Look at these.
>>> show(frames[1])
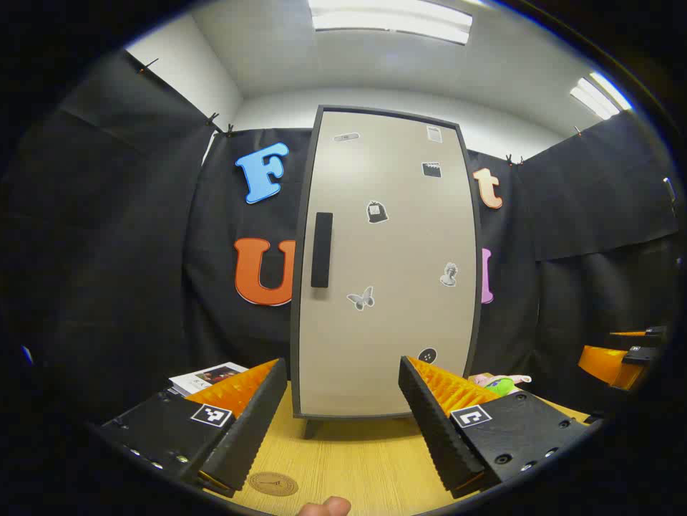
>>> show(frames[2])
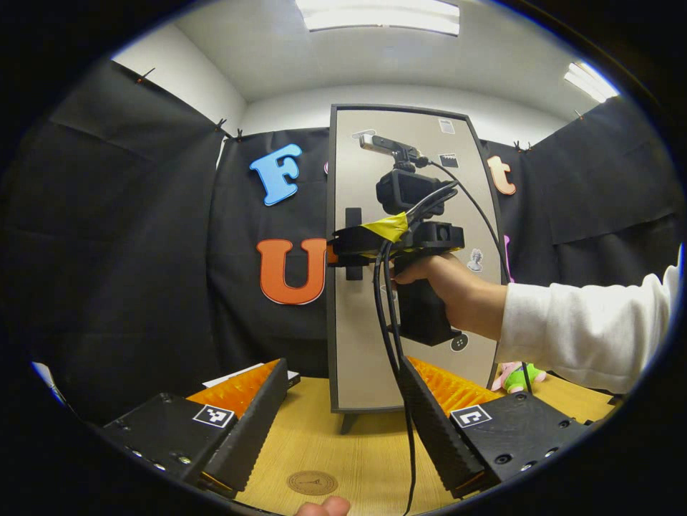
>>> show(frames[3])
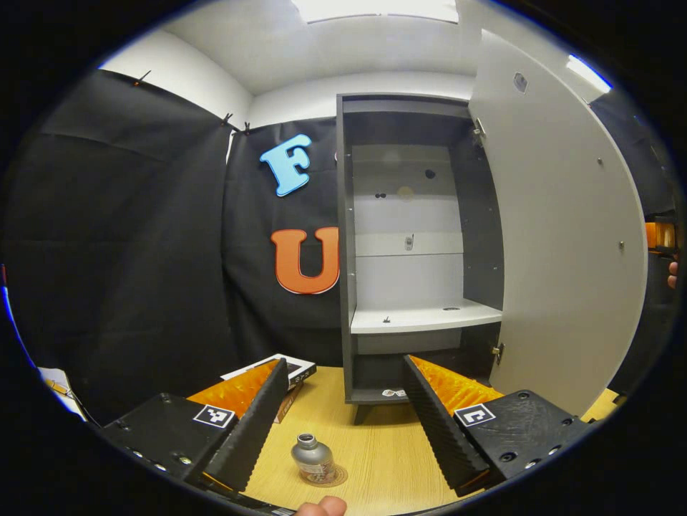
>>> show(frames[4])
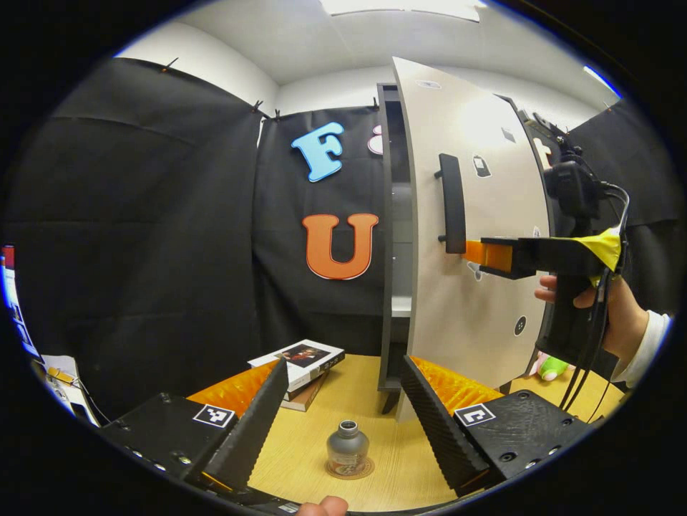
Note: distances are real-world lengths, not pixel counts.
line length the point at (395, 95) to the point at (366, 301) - 0.774 metres
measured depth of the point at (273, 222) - 0.931 metres
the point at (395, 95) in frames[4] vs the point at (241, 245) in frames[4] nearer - The point at (395, 95) in frames[4]
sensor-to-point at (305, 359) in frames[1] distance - 0.397 metres
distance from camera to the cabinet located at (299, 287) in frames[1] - 0.409 metres
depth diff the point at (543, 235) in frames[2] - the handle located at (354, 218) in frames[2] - 0.426 metres
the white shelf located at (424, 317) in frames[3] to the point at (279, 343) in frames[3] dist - 0.675 metres
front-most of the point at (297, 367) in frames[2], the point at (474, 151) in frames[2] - The point at (474, 151) in frames[2]
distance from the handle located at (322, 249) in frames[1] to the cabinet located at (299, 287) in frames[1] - 0.088 metres
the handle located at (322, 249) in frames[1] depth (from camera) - 0.407 metres
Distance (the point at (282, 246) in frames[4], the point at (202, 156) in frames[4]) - 0.546 metres
